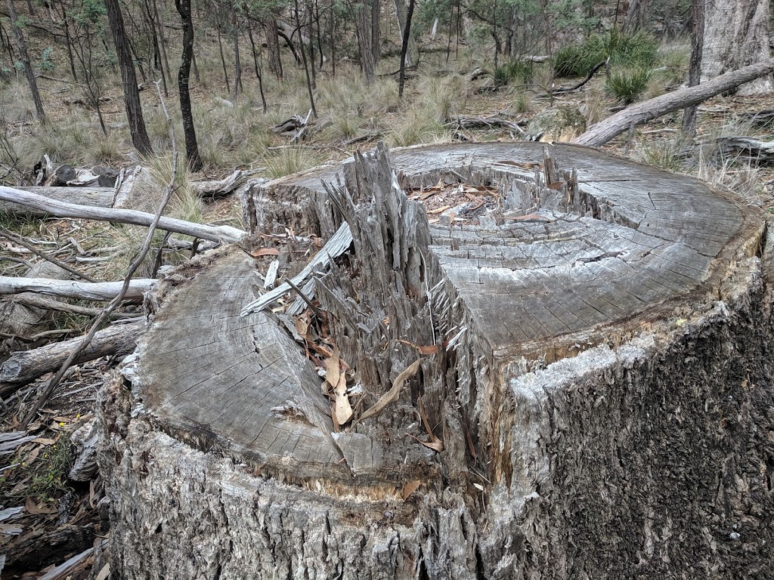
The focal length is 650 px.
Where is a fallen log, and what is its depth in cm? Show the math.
Position in the image: (63, 196)
Opposite edges: (0, 204), (115, 192)
Span in the image = √((115 − 0)² + (204 − 192)²) = 116 px
Physical span ≈ 71.7 cm
Distance = focal length × physical span ÷ span in the image = 650 × 71.7 ÷ 116 = 401.8 cm
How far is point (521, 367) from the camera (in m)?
1.505
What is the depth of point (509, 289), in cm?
164.3
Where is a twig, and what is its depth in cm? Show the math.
Position in the image: (126, 279)
Opposite edges: (24, 427), (159, 81)
Span in the image = √((159 − 24)² + (427 − 81)²) = 371 px
Physical span ≈ 127.0 cm
Distance = focal length × physical span ÷ span in the image = 650 × 127.0 ÷ 371 = 222.5 cm
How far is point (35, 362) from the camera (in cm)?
232.9
